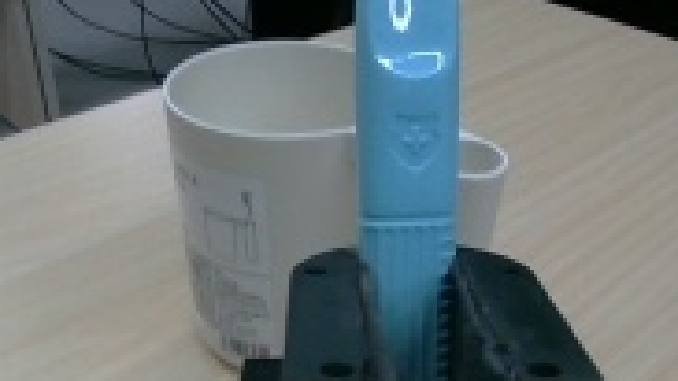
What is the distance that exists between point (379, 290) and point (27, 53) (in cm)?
173.3

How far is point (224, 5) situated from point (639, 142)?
69.65 inches

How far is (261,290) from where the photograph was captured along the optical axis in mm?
249

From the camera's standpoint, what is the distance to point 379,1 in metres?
0.094

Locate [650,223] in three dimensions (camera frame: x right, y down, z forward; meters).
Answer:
(0.143, 0.016, 0.368)

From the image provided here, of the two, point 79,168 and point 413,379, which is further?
point 79,168

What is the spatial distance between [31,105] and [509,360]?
1.833 m

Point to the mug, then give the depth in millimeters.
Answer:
(268,194), 232 millimeters

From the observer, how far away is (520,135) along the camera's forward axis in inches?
17.35

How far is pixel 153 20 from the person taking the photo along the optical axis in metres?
2.189

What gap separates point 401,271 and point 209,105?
7.71 inches

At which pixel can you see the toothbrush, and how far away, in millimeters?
(405, 186), 96 millimeters

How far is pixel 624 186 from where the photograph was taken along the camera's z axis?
1.306 ft

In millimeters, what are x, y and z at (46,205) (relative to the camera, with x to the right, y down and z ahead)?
(-133, 7, 367)

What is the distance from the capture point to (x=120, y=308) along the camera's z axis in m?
0.306

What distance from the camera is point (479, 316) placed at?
3.43 inches

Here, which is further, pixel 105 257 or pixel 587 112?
pixel 587 112

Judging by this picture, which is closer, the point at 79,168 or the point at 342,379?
the point at 342,379

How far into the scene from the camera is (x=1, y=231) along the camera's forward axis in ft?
1.145
